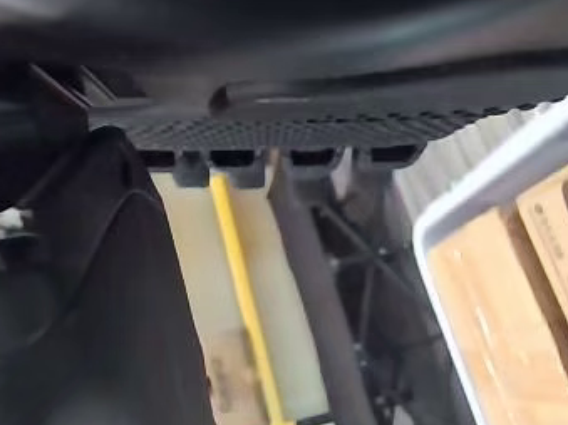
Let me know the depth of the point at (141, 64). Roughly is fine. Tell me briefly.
Approximately 0.05m.

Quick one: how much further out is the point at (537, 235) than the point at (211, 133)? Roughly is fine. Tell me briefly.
The gap is 0.28m.

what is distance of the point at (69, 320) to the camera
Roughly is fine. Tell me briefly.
I'd estimate 0.05m.

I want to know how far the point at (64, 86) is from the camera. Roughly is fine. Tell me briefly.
0.06m.

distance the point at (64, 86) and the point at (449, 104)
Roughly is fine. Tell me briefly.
~0.05m

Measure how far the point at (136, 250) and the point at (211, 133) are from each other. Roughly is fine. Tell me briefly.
Estimated: 0.03m.

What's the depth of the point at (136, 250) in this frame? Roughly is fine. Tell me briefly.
Looks like 0.07m.

